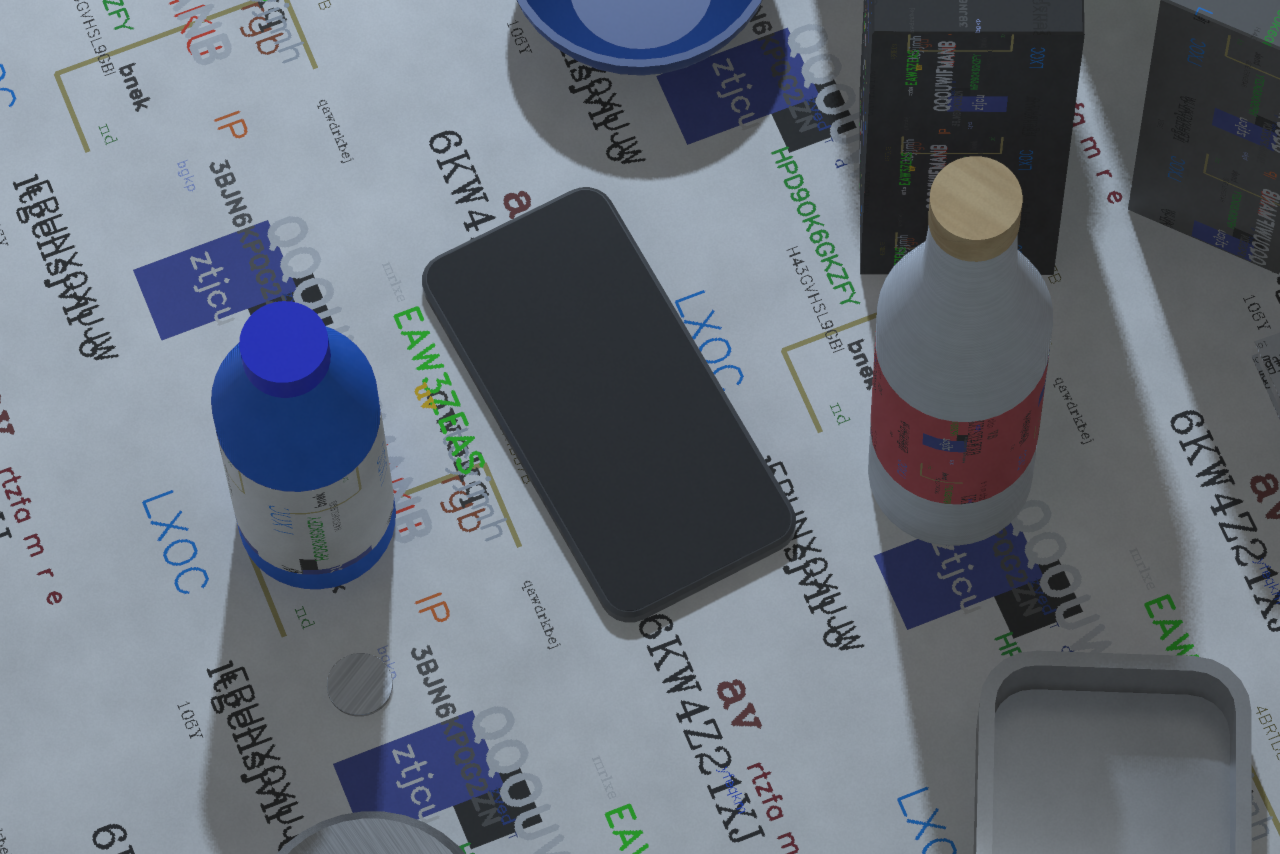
**Question:** Depth to the coin at 359,684, please. Reply in plain English.
**Answer:** Looks like 6.4 ft.

**Question:** Guess how far the bottle at 960,365 is from the lens. Reply in plain English.
**Answer:** Maybe 6.0 ft.

**Question:** So how far away from us is the phone at 608,404 in this picture? Reply in plain English.
**Answer:** I'd estimate 6.5 ft.

**Question:** What is the distance between the camera and the box at 962,107? Reply in plain English.
**Answer:** Roughly 6.2 ft.

**Question:** Along the viewing direction, how far away is the surface at 375,551? Reply in plain English.
**Answer:** About 6.4 ft from the camera.

**Question:** Is the surface at 46,201 at less than 3 ft from the camera?
**Answer:** no

